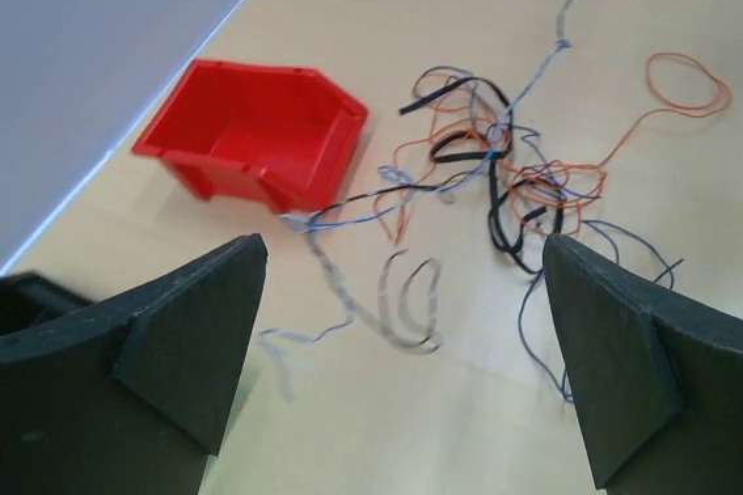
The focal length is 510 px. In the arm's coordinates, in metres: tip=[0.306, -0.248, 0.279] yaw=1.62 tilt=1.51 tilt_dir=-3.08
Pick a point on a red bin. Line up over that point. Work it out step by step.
Red bin: pixel (264, 134)
Where the gripper would land: (483, 423)
Offset right in the image ~ -0.212 m
Offset up in the image ~ 0.290 m
Image right, in the arm's axes = (cos(yaw), sin(yaw)) = (cos(1.62), sin(1.62)) = (-0.049, 0.999)
Image up, in the arm's axes = (-sin(yaw), cos(yaw)) = (-0.999, -0.049)
Move = offset right * image right + offset up * image up = -0.212 * (-0.049, 0.999) + 0.290 * (-0.999, -0.049) = (-0.279, -0.226) m
Goal = tip + move = (0.306, -0.248) + (-0.279, -0.226) = (0.027, -0.474) m
Distance to move = sqrt((-0.279)**2 + (-0.226)**2) = 0.359 m
Lined up already (within 0.02 m)? 0.359 >= 0.02, so no
